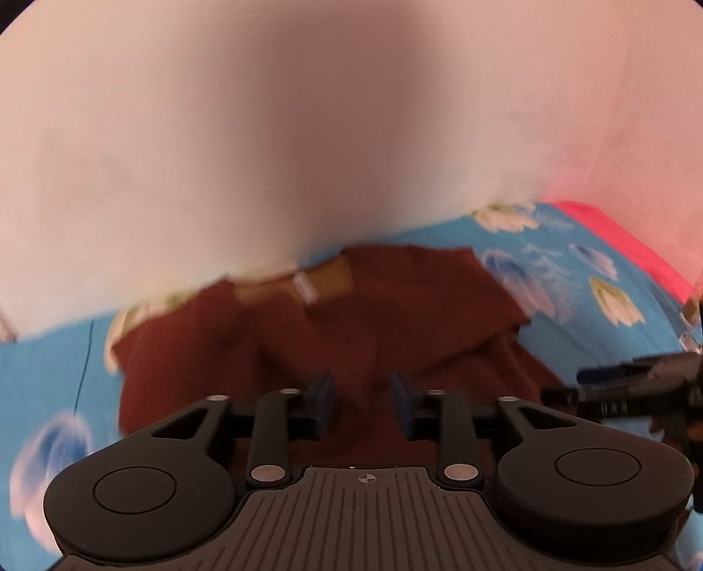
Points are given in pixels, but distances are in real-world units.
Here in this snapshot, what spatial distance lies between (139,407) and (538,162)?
2.585 ft

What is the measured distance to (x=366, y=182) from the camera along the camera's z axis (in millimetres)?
432

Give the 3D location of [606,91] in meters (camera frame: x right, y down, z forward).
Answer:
(0.620, -0.537, 0.537)

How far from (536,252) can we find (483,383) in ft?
1.114

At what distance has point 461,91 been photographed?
15.64 inches

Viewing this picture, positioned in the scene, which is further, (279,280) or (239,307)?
(279,280)

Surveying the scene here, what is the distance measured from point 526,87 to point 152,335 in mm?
670

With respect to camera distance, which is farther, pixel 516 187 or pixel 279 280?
pixel 516 187

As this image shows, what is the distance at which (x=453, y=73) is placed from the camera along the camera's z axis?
0.370m

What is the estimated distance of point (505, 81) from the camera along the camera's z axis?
41.4cm

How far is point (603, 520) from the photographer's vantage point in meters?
0.036

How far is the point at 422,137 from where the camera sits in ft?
1.408

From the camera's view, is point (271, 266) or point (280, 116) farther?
point (271, 266)

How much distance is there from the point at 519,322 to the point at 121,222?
18.46 inches

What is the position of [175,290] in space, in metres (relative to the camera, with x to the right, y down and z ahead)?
(-0.235, -0.012, 0.359)

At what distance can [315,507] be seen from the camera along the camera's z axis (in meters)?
0.052

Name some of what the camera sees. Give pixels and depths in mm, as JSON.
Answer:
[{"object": "pink-red strip", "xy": [624, 242], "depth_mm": 663}]

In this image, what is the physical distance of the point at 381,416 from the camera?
10.60 inches
